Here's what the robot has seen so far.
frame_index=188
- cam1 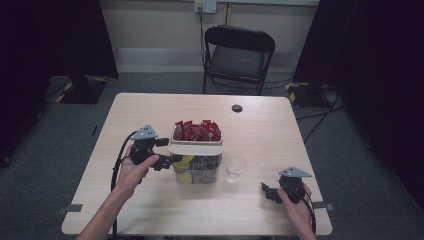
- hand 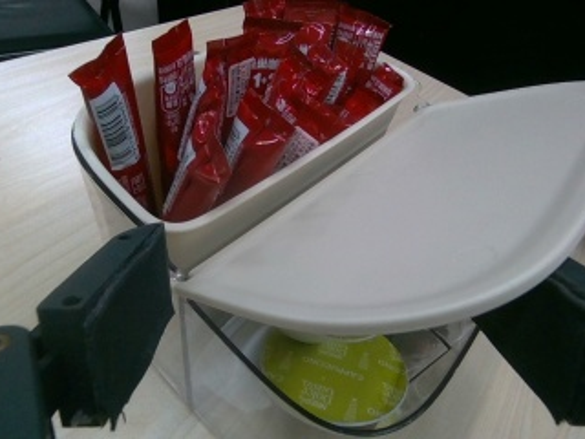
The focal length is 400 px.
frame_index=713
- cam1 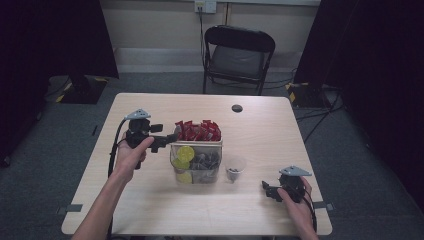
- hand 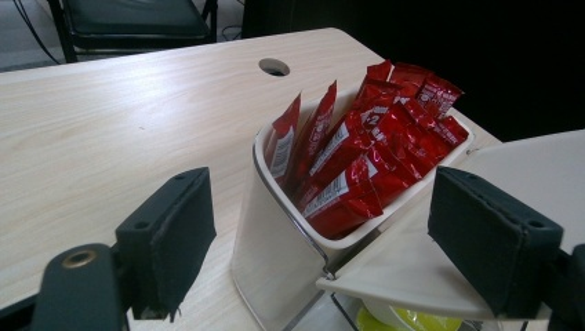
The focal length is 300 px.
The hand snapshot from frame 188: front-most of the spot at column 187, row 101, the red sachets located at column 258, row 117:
The red sachets located at column 258, row 117
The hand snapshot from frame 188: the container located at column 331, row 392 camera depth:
0.13 m
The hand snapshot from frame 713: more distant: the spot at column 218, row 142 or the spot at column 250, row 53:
The spot at column 250, row 53
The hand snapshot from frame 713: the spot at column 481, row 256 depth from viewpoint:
0.07 m
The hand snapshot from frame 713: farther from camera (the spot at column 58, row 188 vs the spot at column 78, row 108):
The spot at column 78, row 108
